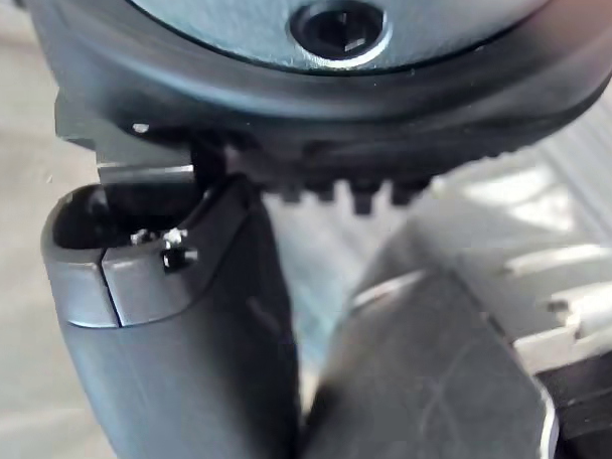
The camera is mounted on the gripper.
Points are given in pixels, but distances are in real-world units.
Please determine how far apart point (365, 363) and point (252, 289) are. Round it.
about 2 inches
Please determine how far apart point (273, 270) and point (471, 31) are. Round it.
about 2 inches
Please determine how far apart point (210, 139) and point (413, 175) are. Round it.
about 2 inches
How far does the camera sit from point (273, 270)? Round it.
about 3 inches
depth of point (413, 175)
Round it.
about 3 inches
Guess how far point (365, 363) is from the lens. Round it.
about 4 inches
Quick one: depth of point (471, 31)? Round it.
about 2 inches
